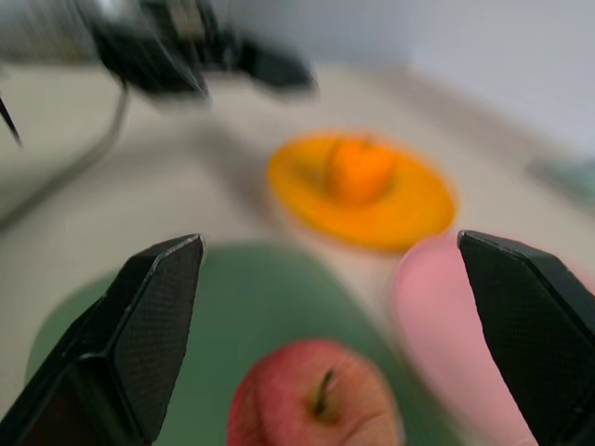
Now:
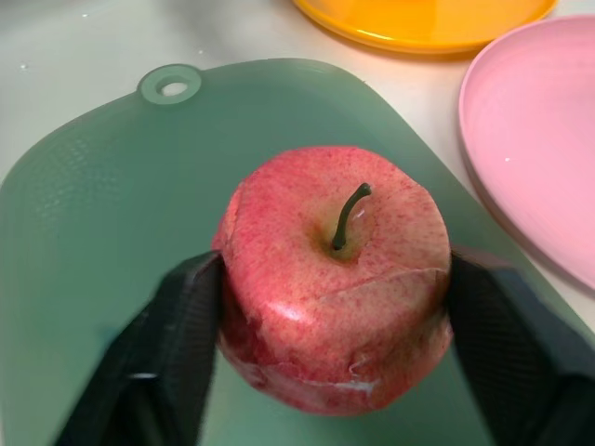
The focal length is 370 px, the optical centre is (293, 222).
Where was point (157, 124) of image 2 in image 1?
hidden
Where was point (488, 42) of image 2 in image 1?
[410, 245]
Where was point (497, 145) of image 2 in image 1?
[417, 323]
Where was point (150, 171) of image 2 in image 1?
hidden
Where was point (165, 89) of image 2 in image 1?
hidden
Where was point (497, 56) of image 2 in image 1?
[417, 258]
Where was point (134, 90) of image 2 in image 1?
hidden
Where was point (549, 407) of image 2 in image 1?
on the gripper
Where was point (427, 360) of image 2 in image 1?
out of view
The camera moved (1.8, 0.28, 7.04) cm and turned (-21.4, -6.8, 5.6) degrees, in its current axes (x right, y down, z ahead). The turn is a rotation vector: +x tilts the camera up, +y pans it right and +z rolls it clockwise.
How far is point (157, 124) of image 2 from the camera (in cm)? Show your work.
Same point in image 1: hidden, so can't triangulate
Depth by eye: about 19.5 cm
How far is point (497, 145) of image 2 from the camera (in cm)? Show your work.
Same point in image 1: (417, 323)
Lens distortion: small
Without the rotation = (417, 323) rotated by (21.4, 6.8, -5.6) degrees = (467, 169)
Disparity in x = 467 - 497 = -30 px
Pixels from centre = 467 - 293 = 174 px
Depth = (focal length * move right - pixels from centre * move ahead) / disparity = (370 * 1.8 - 174 * 7.04) / (-30) = (666 - 1224.96) / (-30) = -558.96 / (-30) = 18.6 cm
